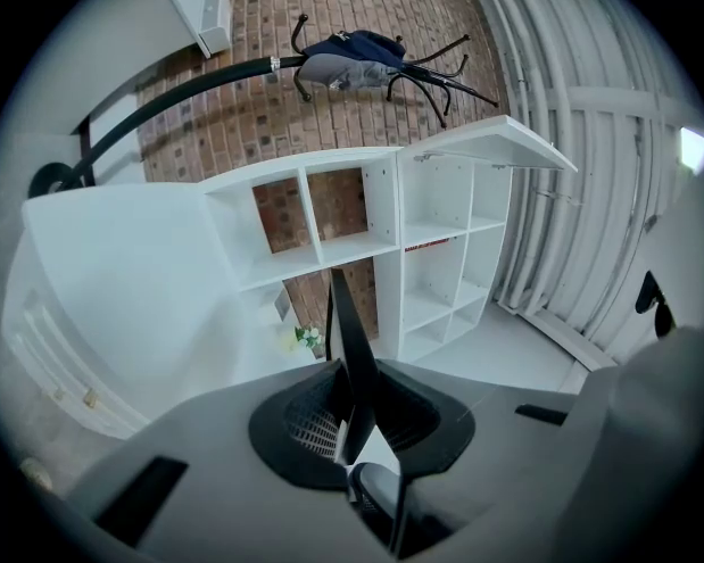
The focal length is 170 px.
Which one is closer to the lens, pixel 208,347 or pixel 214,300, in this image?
pixel 208,347

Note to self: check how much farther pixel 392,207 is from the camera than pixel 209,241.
15.4 centimetres

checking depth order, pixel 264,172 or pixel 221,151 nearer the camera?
pixel 264,172

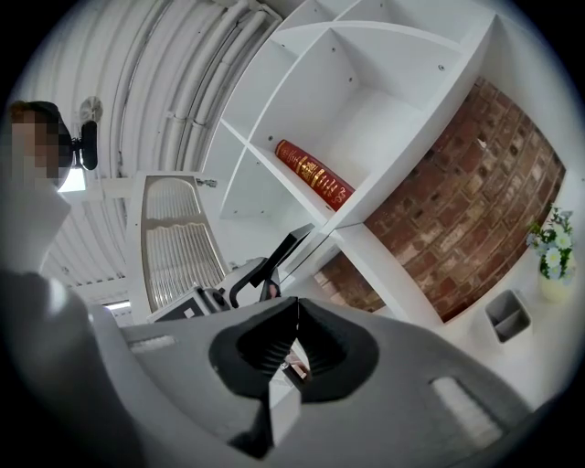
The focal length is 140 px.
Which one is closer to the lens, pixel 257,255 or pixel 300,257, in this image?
pixel 300,257

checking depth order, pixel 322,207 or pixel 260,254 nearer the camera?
pixel 322,207

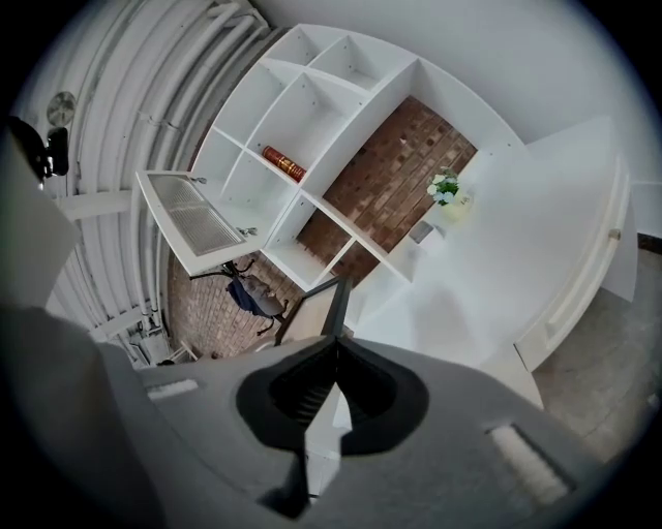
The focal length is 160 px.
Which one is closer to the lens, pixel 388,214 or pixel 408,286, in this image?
pixel 408,286

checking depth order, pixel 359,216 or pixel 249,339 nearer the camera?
pixel 359,216

